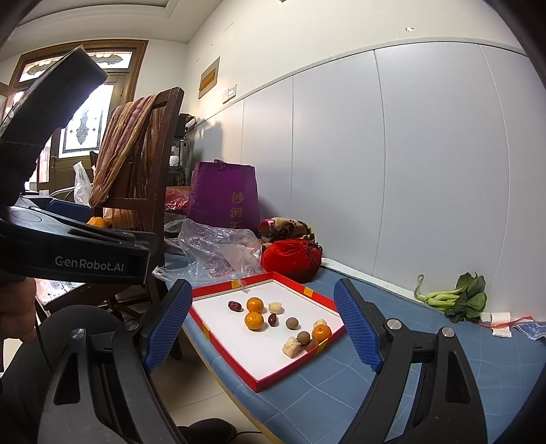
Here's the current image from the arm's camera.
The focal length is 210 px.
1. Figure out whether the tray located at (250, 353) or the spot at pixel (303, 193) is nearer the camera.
The tray located at (250, 353).
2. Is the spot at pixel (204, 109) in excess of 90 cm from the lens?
Yes.
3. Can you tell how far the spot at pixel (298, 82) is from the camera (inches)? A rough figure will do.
Around 29 in.
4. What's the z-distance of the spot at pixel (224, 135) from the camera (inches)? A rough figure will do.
Around 50 in.
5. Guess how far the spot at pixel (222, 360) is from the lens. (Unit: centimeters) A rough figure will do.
Around 27 cm.
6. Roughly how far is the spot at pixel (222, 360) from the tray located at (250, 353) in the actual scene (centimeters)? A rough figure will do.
Around 5 cm.
